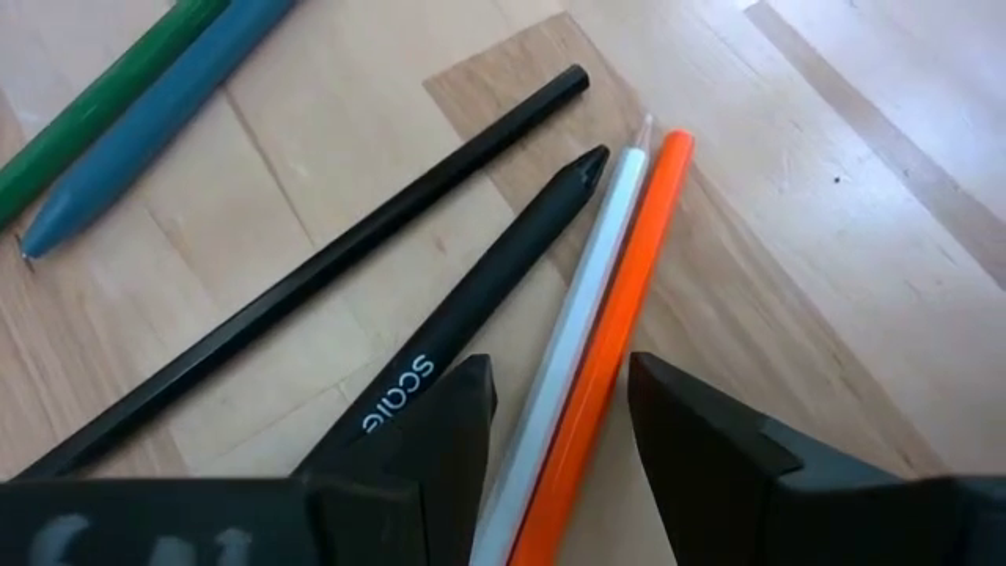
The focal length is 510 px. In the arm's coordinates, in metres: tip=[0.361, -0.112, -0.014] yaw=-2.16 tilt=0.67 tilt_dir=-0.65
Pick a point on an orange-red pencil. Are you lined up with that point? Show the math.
Orange-red pencil: at (605, 340)
Going straight down, the gripper lands at: (555, 377)
Offset right in the picture: about 0.010 m
Offset up in the picture: about 0.007 m
Picture right, in the arm's axes = (cos(yaw), sin(yaw)) = (cos(-2.16), sin(-2.16)) = (-0.556, -0.831)
Picture up, in the arm's axes = (-sin(yaw), cos(yaw)) = (0.831, -0.556)
Move = offset right * picture right + offset up * picture up = 0.010 * (-0.556, -0.831) + 0.007 * (0.831, -0.556) = (0.000, -0.012) m
Target = tip + move = (0.361, -0.112) + (0.000, -0.012) = (0.361, -0.124) m
Length of the move = sqrt(0.000^2 + (-0.012)^2) = 0.012 m
Lined up (within 0.02 m)? 0.012 < 0.02, so yes
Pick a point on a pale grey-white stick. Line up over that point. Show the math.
Pale grey-white stick: at (572, 340)
Going straight down, the gripper lands at: (555, 377)
Offset right in the picture: about 0.003 m
Offset up in the picture: about 0.007 m
Picture right, in the arm's axes = (cos(yaw), sin(yaw)) = (cos(-2.16), sin(-2.16)) = (-0.556, -0.831)
Picture up, in the arm's axes = (-sin(yaw), cos(yaw)) = (0.831, -0.556)
Move = offset right * picture right + offset up * picture up = 0.003 * (-0.556, -0.831) + 0.007 * (0.831, -0.556) = (0.004, -0.006) m
Target = tip + move = (0.361, -0.112) + (0.004, -0.006) = (0.365, -0.118) m
Length of the move = sqrt(0.004^2 + (-0.006)^2) = 0.007 m
Already lined up (within 0.02 m)? 0.007 < 0.02, so yes
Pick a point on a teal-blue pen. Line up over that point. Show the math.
Teal-blue pen: at (157, 102)
Going straight down, the gripper lands at: (555, 377)
Offset right in the picture: about -0.087 m
Offset up in the picture: about 0.056 m
Picture right, in the arm's axes = (cos(yaw), sin(yaw)) = (cos(-2.16), sin(-2.16)) = (-0.556, -0.831)
Picture up, in the arm's axes = (-sin(yaw), cos(yaw)) = (0.831, -0.556)
Move = offset right * picture right + offset up * picture up = -0.087 * (-0.556, -0.831) + 0.056 * (0.831, -0.556) = (0.095, 0.041) m
Target = tip + move = (0.361, -0.112) + (0.095, 0.041) = (0.456, -0.071) m
Length of the move = sqrt(0.095^2 + 0.041^2) = 0.103 m
Already lined up (within 0.02 m)? 0.103 >= 0.02, so no
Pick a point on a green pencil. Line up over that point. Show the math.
Green pencil: at (102, 87)
Going straight down, the gripper lands at: (555, 377)
Offset right in the picture: about -0.099 m
Offset up in the picture: about 0.060 m
Picture right, in the arm's axes = (cos(yaw), sin(yaw)) = (cos(-2.16), sin(-2.16)) = (-0.556, -0.831)
Picture up, in the arm's axes = (-sin(yaw), cos(yaw)) = (0.831, -0.556)
Move = offset right * picture right + offset up * picture up = -0.099 * (-0.556, -0.831) + 0.060 * (0.831, -0.556) = (0.105, 0.049) m
Target = tip + move = (0.361, -0.112) + (0.105, 0.049) = (0.466, -0.063) m
Length of the move = sqrt(0.105^2 + 0.049^2) = 0.116 m
Already lined up (within 0.02 m)? 0.116 >= 0.02, so no
